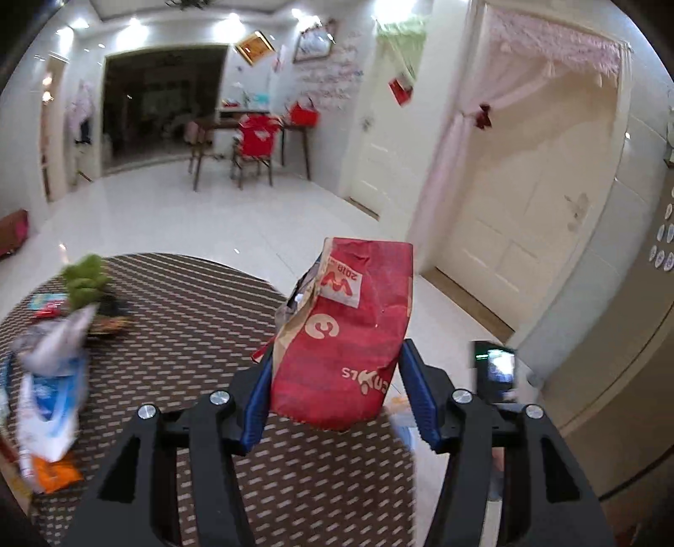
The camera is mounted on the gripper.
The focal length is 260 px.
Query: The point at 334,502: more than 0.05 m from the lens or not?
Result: yes
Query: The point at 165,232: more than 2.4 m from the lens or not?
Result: no
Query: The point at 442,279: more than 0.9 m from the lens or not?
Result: yes
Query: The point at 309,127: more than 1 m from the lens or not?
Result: yes
